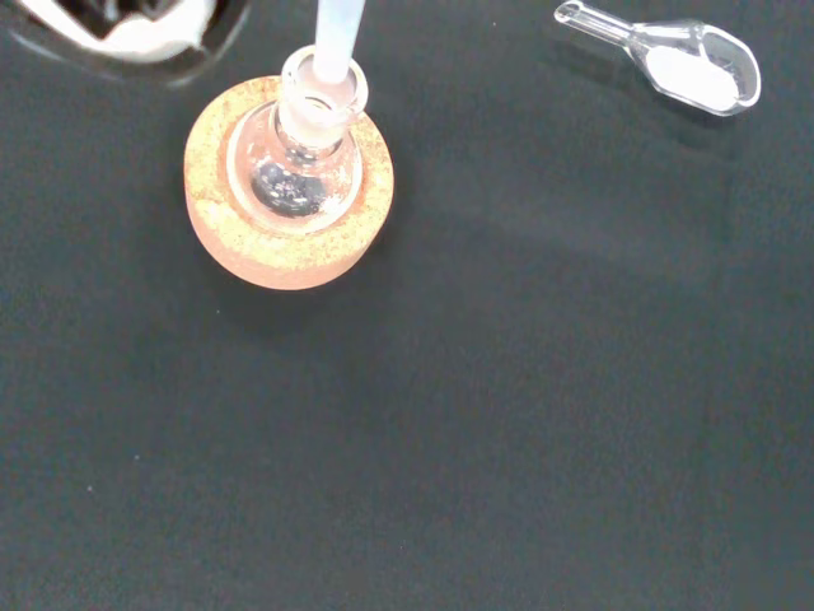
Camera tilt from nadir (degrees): 20 degrees
